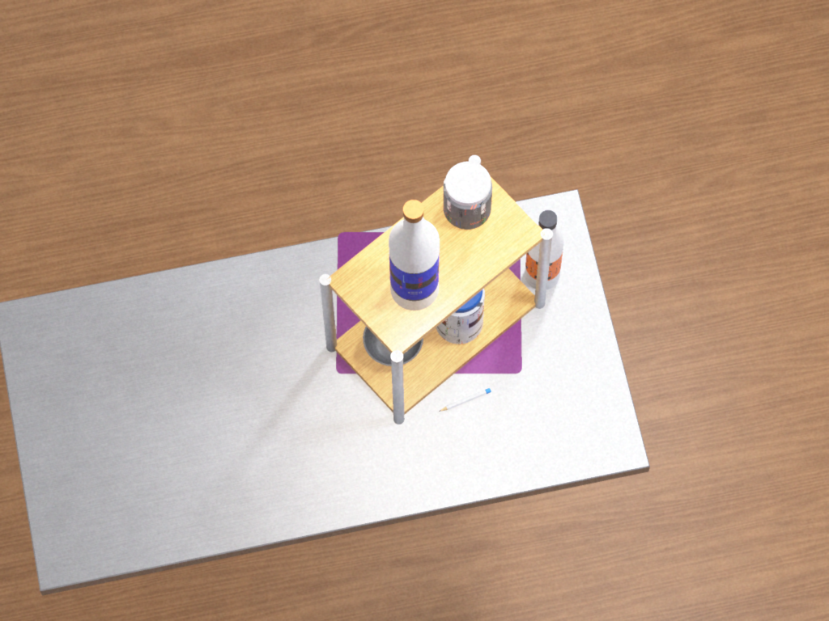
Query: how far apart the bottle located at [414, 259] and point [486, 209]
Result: 0.23 metres
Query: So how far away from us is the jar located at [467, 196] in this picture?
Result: 4.00 metres
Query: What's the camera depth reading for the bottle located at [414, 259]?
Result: 3.86 metres
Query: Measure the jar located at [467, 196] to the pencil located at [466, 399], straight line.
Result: 0.43 metres
